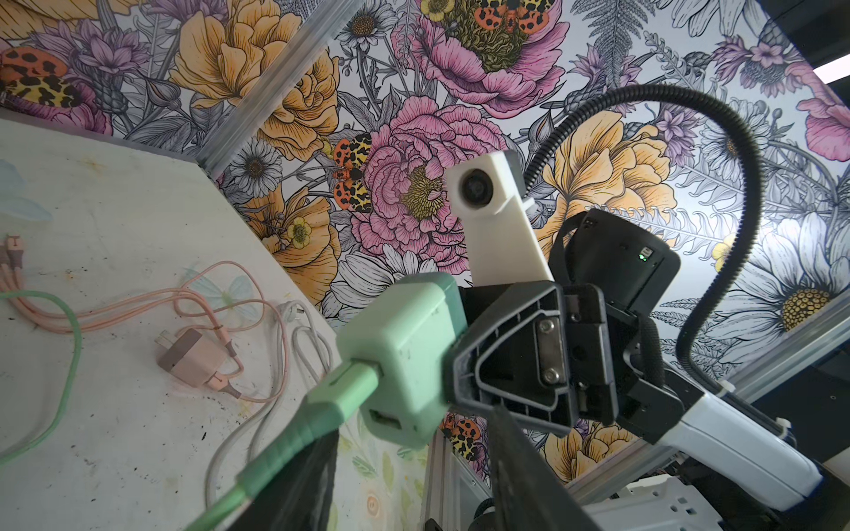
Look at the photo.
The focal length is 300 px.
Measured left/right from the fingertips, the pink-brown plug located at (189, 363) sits 22.3 cm to the left.
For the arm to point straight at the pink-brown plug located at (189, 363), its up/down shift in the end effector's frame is 13.2 cm down.
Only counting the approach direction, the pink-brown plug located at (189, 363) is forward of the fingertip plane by 15.6 cm.
